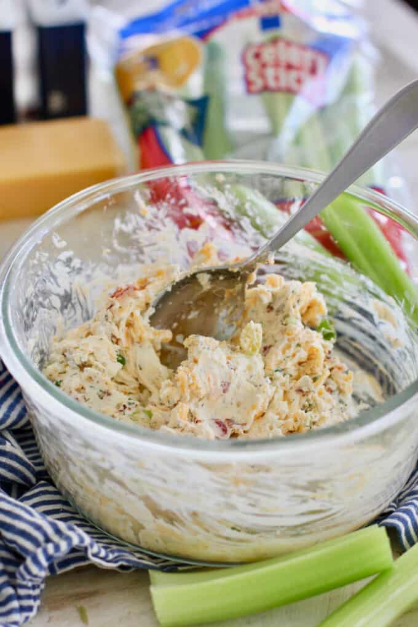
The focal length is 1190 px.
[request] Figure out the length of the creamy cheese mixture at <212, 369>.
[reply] 13.5 centimetres
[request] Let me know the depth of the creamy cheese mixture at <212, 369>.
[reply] 51.5 centimetres
